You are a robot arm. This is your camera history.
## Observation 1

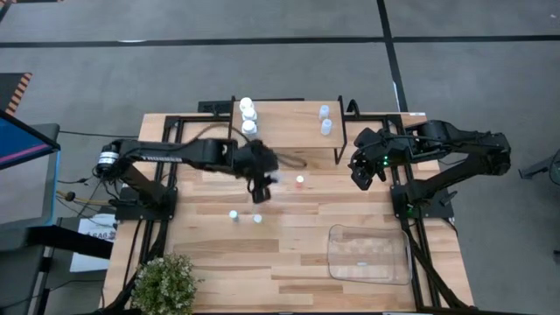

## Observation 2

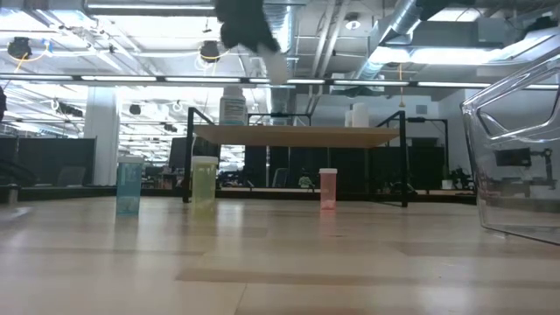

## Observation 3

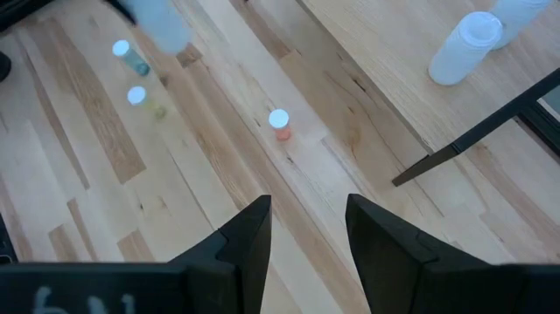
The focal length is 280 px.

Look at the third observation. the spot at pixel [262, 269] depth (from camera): 87 mm
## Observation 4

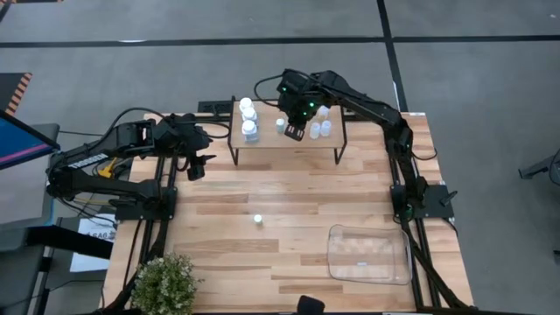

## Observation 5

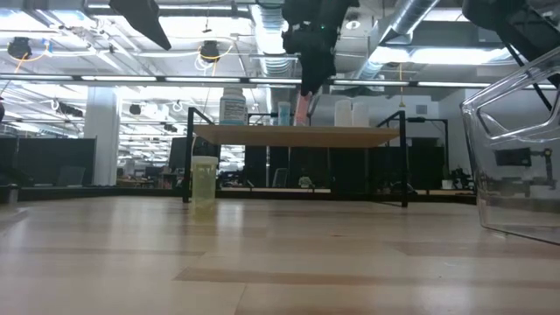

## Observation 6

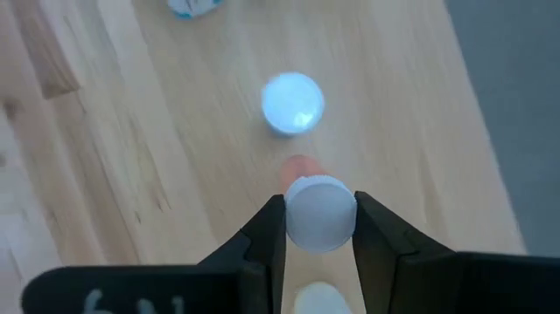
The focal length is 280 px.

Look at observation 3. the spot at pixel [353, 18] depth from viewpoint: 296 mm
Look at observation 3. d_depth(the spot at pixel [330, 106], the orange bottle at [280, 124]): 64 mm
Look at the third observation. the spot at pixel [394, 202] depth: 390 mm
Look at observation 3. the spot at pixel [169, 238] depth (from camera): 409 mm
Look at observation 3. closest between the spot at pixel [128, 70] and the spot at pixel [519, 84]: the spot at pixel [519, 84]
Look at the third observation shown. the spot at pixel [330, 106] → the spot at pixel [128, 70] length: 351 mm
